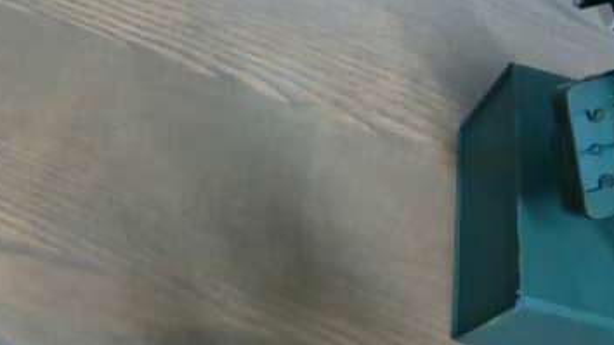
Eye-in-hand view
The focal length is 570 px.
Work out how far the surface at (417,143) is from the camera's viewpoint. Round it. 46 centimeters
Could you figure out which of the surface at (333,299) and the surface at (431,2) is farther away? the surface at (431,2)
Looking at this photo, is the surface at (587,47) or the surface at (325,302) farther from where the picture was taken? the surface at (587,47)
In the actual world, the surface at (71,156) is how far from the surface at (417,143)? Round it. 26 centimeters
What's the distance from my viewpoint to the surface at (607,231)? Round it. 35 centimeters
